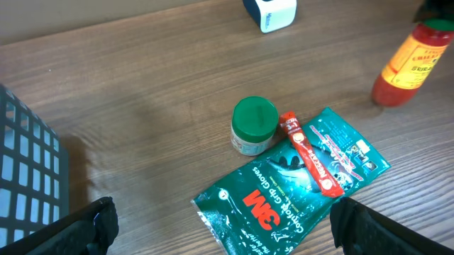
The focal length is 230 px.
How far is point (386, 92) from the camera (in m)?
0.380
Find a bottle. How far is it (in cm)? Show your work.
Position in the image: (399, 81)
Endpoints: (383, 105), (441, 19)
Size in pixels = sqrt((441 - 383)^2 + (105 - 19)^2) = 104 px
Actual size: about 14.5 cm
Depth = focal length * actual size / size in pixels = 230 * 14.5 / 104 = 32.1 cm
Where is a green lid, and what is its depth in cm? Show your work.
Position in the image: (256, 117)
Endpoints: (255, 96), (255, 142)
Size in pixels = 142 - 96 = 46 px
Actual size: about 6.8 cm
Depth = focal length * actual size / size in pixels = 230 * 6.8 / 46 = 34.0 cm
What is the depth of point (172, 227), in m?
0.338
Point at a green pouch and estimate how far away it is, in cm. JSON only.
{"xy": [262, 207], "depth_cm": 33.4}
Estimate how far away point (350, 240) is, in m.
0.086
